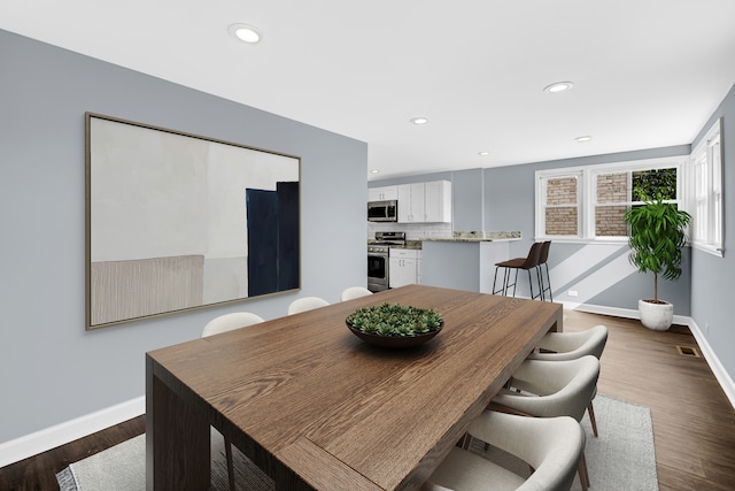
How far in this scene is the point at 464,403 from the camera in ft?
3.30

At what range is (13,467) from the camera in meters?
1.84

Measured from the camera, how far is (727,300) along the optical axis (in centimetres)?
259

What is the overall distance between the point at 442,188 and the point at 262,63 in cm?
433

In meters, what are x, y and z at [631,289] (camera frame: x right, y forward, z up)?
(3.50, 4.64, -0.58)

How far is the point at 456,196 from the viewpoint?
614cm

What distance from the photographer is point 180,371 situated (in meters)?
1.21

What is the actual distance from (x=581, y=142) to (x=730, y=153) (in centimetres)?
168

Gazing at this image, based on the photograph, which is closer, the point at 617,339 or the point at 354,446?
the point at 354,446

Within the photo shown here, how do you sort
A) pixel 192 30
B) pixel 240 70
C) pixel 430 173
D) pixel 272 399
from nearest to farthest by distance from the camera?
pixel 272 399 < pixel 192 30 < pixel 240 70 < pixel 430 173

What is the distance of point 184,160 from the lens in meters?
2.50

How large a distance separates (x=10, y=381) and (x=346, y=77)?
2631 millimetres

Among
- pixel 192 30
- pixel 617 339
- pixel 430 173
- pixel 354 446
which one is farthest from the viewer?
pixel 430 173

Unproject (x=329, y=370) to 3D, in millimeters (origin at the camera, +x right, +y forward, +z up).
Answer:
(-135, 1226, -439)

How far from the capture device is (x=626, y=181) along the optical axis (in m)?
4.71

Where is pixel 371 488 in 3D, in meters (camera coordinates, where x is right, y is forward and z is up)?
(0.01, 0.68, -0.47)

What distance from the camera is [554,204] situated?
5262 millimetres

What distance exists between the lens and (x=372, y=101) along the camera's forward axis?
2.82 meters

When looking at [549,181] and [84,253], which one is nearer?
[84,253]

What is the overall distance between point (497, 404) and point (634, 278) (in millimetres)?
4431

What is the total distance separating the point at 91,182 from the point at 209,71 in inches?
39.5

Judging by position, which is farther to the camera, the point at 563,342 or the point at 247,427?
the point at 563,342

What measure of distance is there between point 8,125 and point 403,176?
5681mm
